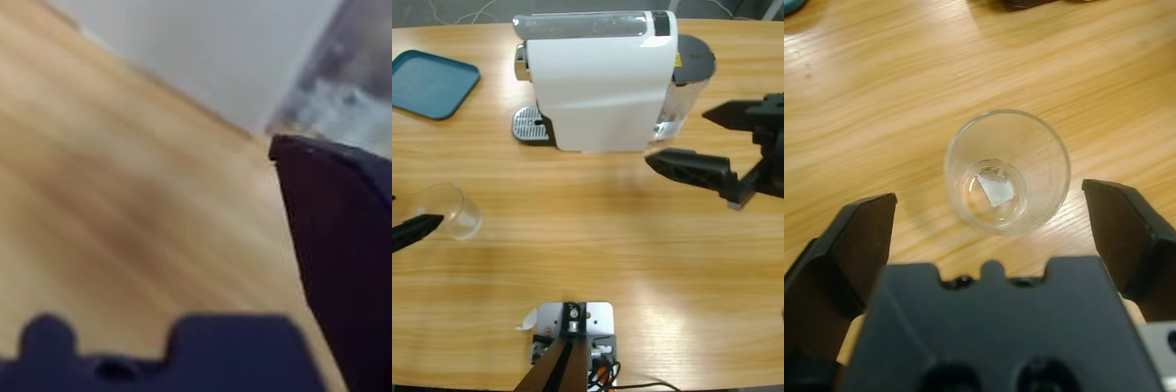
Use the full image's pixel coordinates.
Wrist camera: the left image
Input: What is the depth value of the surface at (304, 112)? (in meters) Just the number.
Output: 0.312
Input: dist the table at pixel (50, 214) to the surface at (118, 208)? (in meters) Just the number.
Output: 0.039
Input: Could you estimate how far the table at pixel (50, 214) is from the camera? (in meters) Just the number.
Output: 0.322
Input: what is distance between the surface at (169, 214) and the surface at (98, 220)
(in meters) Just the number.
Output: 0.039
Input: What distance separates the surface at (118, 208) from the camera? (in meters) Just the number.
Output: 0.327
Input: How far off is the surface at (191, 226) from whoever took this picture? (in meters) Just the number.
Output: 0.329
